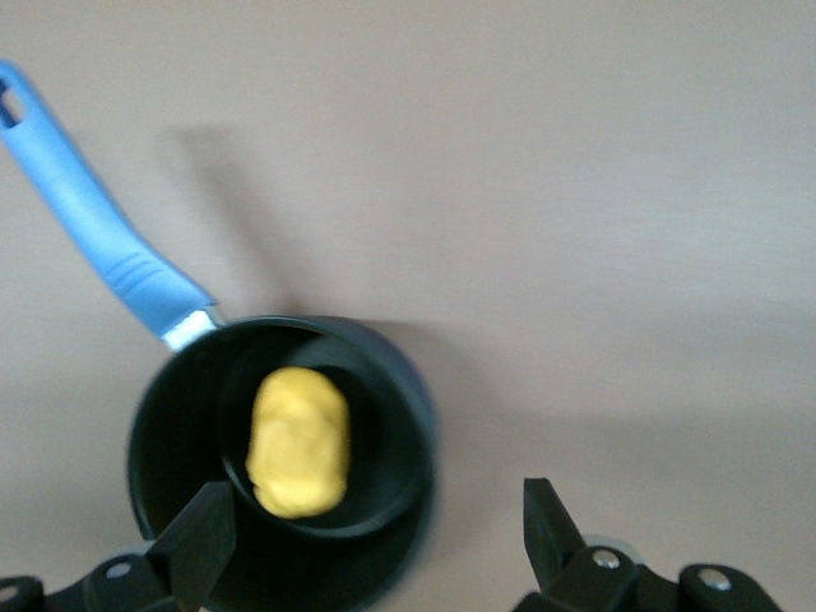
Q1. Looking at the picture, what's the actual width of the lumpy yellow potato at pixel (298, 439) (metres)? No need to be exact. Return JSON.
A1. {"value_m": 0.06}

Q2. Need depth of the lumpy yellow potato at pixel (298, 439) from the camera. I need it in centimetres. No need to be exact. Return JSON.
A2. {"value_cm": 28}

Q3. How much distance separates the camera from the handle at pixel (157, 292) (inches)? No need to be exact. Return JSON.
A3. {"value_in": 10}

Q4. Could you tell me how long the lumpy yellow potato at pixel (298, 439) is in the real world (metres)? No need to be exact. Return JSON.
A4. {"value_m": 0.09}

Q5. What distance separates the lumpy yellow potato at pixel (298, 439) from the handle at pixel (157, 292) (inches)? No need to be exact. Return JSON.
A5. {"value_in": 4}

